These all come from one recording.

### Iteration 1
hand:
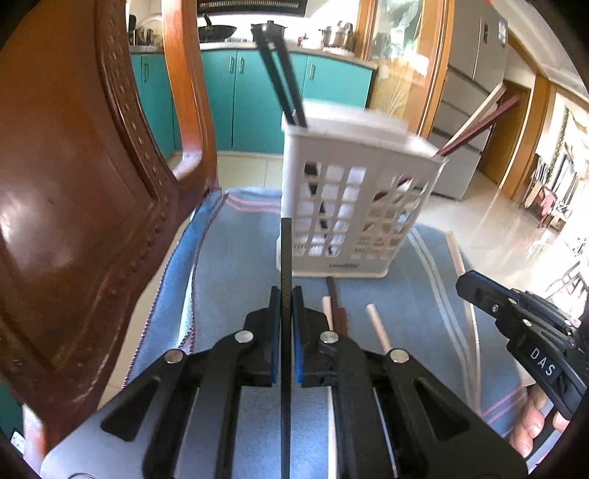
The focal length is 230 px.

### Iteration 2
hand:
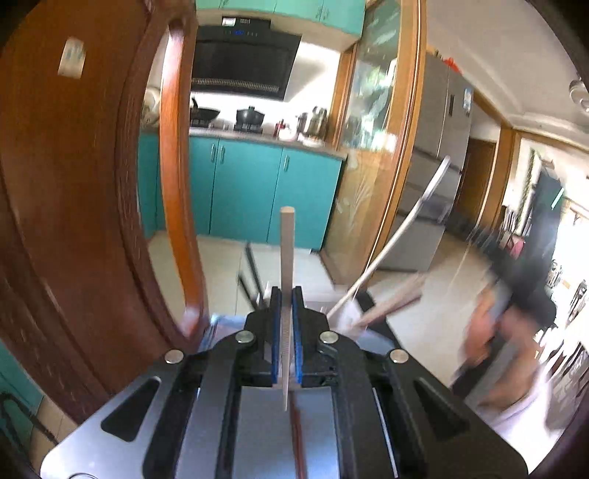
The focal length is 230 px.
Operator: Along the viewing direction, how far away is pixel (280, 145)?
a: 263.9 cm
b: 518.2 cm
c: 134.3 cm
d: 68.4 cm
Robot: c
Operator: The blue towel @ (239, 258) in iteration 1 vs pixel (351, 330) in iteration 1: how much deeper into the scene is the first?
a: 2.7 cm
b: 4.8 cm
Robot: b
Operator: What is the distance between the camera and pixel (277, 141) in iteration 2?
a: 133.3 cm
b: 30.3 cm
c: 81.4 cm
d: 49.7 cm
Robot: a
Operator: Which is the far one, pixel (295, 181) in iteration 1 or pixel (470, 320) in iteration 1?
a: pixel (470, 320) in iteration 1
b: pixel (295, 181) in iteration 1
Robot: a
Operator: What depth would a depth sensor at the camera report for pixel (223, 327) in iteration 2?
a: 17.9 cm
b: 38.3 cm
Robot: b
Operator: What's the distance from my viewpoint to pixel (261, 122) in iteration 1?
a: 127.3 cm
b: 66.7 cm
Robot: a
